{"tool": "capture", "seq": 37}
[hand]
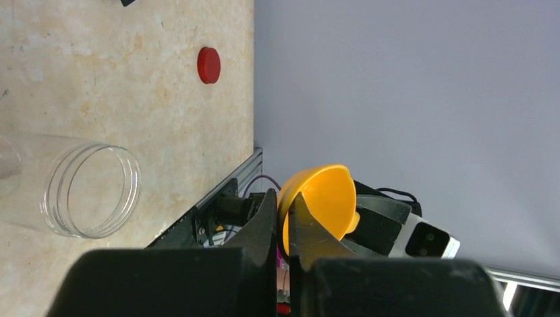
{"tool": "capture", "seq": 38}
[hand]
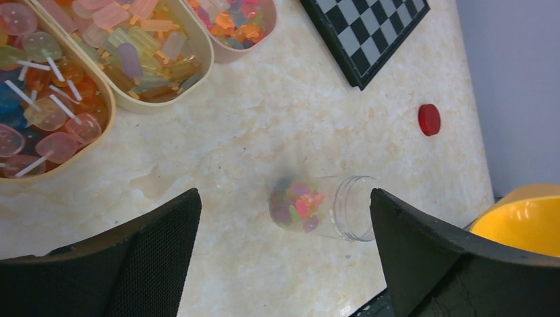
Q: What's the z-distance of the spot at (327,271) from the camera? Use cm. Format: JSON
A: {"result_cm": 39.3}
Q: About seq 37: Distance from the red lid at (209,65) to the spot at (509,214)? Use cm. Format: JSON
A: {"result_cm": 83.9}
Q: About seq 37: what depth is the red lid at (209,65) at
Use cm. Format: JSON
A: {"result_cm": 51.5}
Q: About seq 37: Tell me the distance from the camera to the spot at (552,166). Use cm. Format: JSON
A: {"result_cm": 70.1}
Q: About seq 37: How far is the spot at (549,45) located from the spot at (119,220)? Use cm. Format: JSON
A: {"result_cm": 88.1}
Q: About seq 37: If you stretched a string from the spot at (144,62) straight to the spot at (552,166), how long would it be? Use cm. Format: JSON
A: {"result_cm": 92.0}
